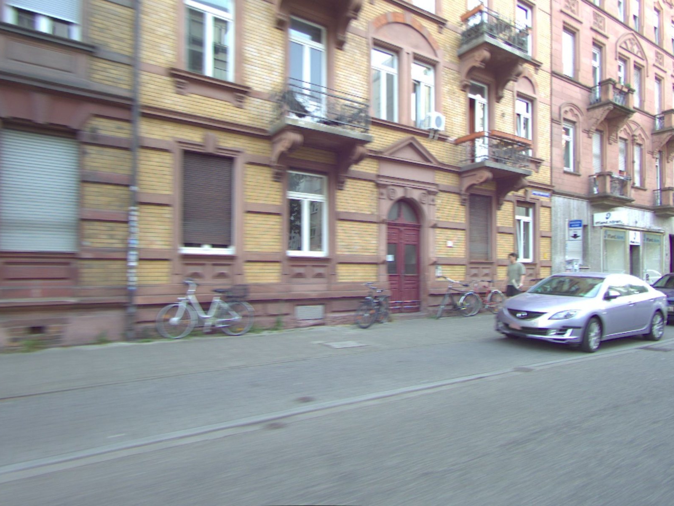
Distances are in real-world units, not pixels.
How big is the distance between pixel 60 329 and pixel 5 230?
1.92 meters

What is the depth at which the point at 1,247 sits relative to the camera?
6925mm

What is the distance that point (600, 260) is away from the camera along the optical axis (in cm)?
1835

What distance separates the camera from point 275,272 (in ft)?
31.6

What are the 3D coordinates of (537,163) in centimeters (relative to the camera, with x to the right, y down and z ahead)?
(742, -319, 1584)

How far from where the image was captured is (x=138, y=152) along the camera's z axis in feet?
26.2

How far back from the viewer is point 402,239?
484 inches

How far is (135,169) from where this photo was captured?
7.96 m

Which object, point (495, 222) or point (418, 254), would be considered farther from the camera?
point (495, 222)

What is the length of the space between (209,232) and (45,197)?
3.05 metres

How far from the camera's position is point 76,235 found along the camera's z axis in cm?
744

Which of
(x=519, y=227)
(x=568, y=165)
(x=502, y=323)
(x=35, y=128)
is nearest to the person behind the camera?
(x=35, y=128)

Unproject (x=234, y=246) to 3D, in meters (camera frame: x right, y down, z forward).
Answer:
(-2.28, -0.15, 9.08)

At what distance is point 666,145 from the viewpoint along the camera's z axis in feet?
72.2

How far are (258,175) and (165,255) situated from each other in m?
2.70

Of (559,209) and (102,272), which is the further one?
(559,209)

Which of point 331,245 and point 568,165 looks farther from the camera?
point 568,165

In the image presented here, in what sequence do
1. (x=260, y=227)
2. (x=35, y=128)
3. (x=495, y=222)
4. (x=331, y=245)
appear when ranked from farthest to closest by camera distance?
(x=495, y=222), (x=331, y=245), (x=260, y=227), (x=35, y=128)

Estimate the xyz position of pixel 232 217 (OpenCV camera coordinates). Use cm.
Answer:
(-234, -77, 915)

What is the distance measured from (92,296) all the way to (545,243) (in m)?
15.1

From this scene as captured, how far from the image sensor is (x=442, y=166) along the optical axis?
12858mm

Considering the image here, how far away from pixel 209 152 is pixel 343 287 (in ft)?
14.8

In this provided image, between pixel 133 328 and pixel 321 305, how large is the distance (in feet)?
14.3
